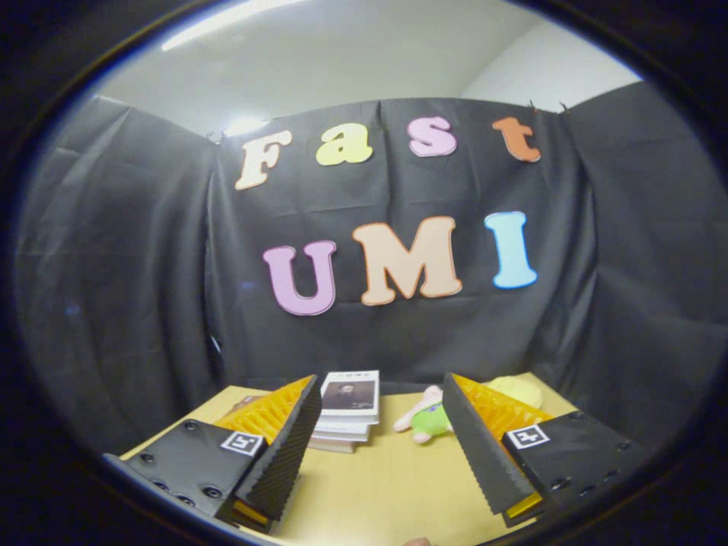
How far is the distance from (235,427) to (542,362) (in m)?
1.069

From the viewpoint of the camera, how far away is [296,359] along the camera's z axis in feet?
3.219

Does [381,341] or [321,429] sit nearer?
[321,429]

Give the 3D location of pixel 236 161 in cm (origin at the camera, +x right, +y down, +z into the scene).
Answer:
(-65.2, -64.1, 101.4)

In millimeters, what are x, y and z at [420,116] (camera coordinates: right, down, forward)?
(227, -792, 863)

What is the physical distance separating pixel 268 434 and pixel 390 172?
3.200 feet

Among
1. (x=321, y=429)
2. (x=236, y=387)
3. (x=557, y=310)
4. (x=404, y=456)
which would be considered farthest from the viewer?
(x=236, y=387)

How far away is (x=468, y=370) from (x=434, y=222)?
0.644 metres

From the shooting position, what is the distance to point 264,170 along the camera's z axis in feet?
3.242

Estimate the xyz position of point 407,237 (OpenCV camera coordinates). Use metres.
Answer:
(0.155, -0.146, 0.877)

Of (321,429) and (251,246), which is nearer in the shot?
(321,429)

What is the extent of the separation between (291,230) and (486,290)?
2.606ft

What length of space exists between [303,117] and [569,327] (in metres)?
1.583

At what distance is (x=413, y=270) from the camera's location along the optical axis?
0.872m

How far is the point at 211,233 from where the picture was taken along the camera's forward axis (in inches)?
38.36

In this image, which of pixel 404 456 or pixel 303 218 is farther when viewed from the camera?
pixel 303 218

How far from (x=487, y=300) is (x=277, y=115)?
1.413 metres

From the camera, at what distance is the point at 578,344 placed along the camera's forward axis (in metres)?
0.678

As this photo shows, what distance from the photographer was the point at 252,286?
99.6 centimetres

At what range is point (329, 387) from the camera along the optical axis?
26.00 inches

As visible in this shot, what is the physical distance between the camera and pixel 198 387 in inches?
31.39

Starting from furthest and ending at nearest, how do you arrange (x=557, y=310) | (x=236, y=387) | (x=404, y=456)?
(x=236, y=387) → (x=557, y=310) → (x=404, y=456)

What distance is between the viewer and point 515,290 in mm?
781
